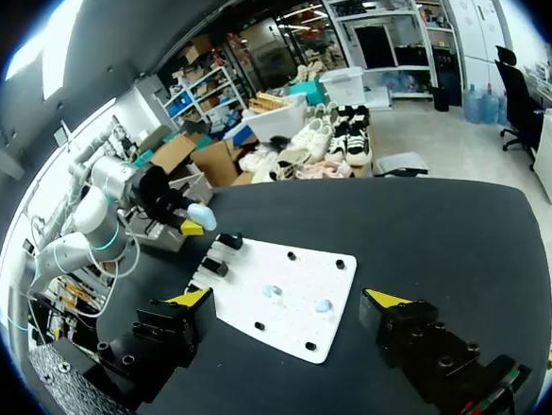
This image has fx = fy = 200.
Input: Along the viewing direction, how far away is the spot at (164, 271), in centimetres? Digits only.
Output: 44.4
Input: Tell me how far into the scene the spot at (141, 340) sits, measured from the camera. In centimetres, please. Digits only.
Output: 4.6
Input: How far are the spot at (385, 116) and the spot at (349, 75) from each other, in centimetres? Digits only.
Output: 141.6
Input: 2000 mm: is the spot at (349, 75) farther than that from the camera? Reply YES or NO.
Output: NO
